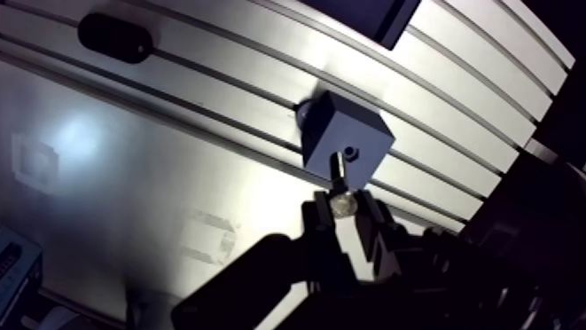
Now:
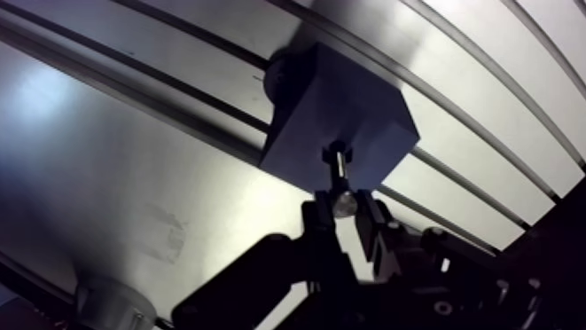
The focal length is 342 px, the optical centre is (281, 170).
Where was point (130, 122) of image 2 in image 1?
[201, 152]
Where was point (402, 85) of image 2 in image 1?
[380, 111]
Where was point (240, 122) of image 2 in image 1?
[279, 147]
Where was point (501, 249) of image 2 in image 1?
[469, 220]
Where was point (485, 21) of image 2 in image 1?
[428, 64]
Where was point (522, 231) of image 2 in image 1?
[481, 202]
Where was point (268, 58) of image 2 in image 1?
[297, 102]
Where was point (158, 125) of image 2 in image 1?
[222, 153]
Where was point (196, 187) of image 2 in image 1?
[248, 196]
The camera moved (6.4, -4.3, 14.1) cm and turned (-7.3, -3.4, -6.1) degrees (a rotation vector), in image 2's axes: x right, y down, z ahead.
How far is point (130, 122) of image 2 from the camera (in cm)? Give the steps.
Match in image 1: (201, 152)
Lens distortion: too large to triangulate
Estimated depth ≈ 28.0 cm
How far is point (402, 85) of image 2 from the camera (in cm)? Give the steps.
Match in image 1: (380, 111)
Lens distortion: too large to triangulate
Estimated depth ≈ 24.3 cm
